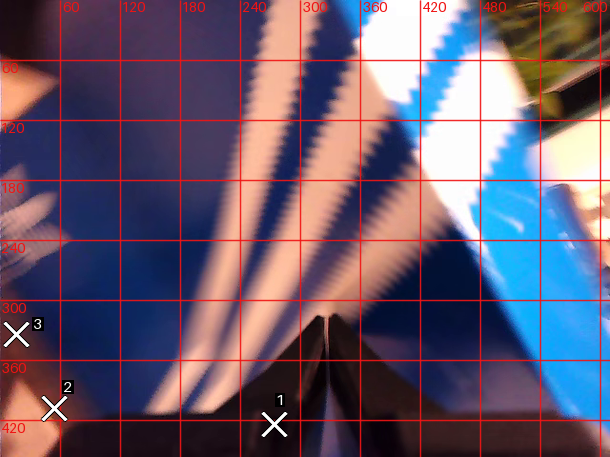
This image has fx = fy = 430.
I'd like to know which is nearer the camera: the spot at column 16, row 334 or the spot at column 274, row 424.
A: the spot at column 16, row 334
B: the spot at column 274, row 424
B
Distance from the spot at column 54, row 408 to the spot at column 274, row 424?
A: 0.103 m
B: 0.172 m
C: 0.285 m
C
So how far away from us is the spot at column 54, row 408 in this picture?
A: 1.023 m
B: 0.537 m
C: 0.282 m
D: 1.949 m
C
